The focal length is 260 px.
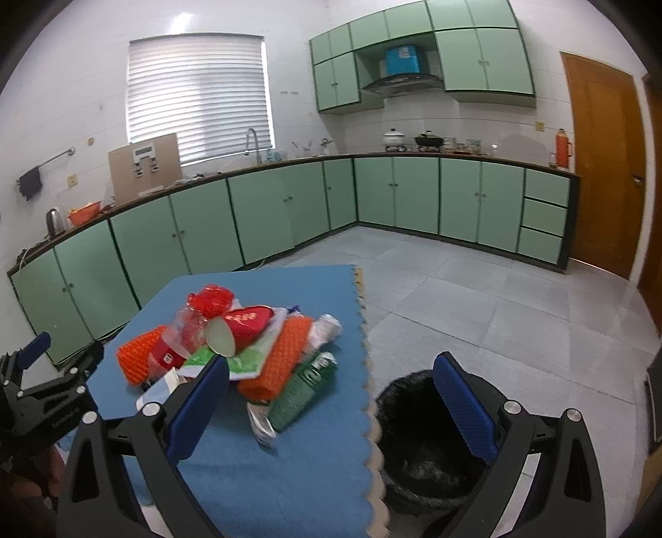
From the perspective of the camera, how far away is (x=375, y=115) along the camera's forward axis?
8.288 ft

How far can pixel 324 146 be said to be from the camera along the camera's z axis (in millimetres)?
2735

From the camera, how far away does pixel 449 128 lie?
79.95 inches

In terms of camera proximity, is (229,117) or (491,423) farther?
(229,117)

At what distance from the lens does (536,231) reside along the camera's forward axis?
1.457 m

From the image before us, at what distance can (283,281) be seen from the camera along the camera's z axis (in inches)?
23.54

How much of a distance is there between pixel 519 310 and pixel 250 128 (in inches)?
104.28

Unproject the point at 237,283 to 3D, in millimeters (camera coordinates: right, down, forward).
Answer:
(-236, 3, 612)

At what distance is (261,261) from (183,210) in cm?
79.5

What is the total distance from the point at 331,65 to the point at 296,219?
191.5 cm

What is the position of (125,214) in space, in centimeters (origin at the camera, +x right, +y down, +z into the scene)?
(-126.6, -41.4, 114.1)

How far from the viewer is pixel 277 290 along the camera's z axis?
55.9 centimetres

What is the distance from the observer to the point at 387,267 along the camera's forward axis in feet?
5.881

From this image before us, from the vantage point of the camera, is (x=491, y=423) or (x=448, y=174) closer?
(x=491, y=423)

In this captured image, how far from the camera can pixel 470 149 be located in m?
1.670

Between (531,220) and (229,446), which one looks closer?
(229,446)

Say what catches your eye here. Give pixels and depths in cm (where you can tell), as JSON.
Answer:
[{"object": "green carton", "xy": [304, 387], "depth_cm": 28.1}, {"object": "wooden door", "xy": [600, 174]}, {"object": "black-lined trash bin", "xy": [426, 443], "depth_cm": 54.1}]

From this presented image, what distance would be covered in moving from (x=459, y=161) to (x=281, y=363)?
2081mm
